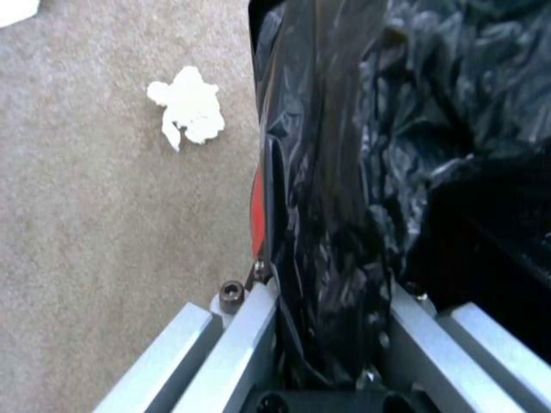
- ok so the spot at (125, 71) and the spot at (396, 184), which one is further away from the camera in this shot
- The spot at (125, 71).
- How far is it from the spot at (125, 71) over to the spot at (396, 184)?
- 14 inches.
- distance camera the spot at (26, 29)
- 13 inches.
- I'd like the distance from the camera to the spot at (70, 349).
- 11 inches.
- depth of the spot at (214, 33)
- 17 inches.
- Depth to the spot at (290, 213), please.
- 4 inches.
